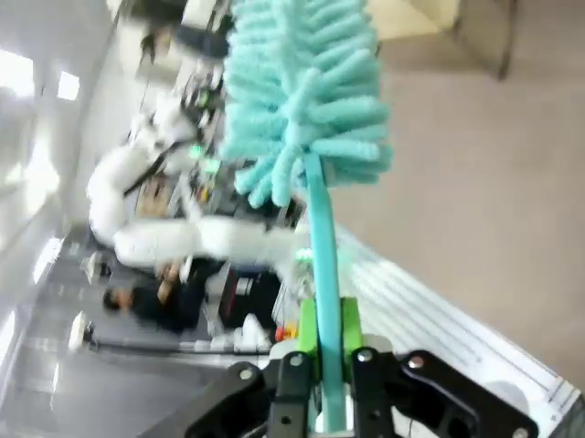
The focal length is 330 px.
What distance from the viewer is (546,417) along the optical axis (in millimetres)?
378

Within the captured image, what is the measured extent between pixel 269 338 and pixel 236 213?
154.5 centimetres

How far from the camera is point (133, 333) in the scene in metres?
3.511

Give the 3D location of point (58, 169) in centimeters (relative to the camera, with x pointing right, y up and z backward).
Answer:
(-330.7, 79.9, -377.5)

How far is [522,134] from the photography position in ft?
1.357

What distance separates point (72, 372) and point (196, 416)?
3.568 meters

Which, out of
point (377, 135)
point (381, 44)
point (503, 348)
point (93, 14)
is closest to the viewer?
point (377, 135)

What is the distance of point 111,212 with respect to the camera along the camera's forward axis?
0.799 meters

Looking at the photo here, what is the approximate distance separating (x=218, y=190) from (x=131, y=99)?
3833 mm

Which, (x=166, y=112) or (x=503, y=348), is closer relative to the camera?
(x=503, y=348)

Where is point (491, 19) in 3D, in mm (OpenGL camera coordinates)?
(378, 394, -458)

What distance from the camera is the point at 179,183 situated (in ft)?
10.446

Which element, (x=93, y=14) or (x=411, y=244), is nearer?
(x=411, y=244)

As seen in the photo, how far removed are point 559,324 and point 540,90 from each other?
35.1 centimetres

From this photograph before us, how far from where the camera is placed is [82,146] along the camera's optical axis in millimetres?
4695

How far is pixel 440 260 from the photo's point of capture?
53.4cm

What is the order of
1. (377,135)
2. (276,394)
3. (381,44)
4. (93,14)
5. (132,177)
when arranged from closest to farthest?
(276,394) < (377,135) < (381,44) < (132,177) < (93,14)

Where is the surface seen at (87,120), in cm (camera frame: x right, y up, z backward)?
(-346.5, 176.6, -458.6)

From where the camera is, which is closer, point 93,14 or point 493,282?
point 493,282

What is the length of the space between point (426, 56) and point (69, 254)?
5.128 metres

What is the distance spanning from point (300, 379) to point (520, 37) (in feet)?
2.051

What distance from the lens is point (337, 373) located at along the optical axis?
0.380 feet

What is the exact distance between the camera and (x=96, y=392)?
97.60 inches
